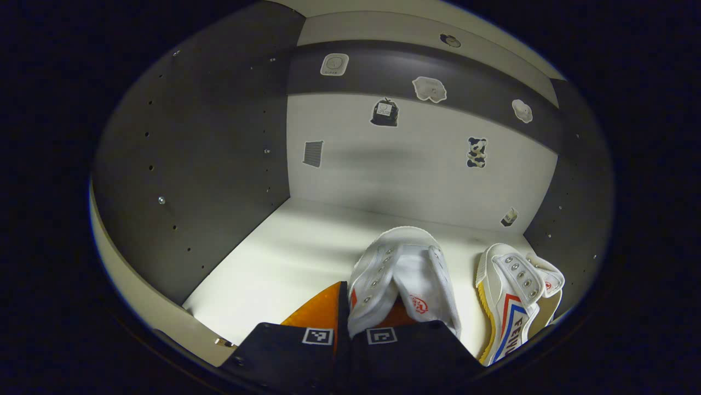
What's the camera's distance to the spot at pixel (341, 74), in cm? 19.2 cm
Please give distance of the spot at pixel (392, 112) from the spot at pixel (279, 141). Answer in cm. 17.9 cm
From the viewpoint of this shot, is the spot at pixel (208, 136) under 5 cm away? no
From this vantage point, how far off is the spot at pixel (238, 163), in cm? 17.3 cm
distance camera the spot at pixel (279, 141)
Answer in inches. 9.8 in
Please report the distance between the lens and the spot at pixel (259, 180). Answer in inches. 8.8 in
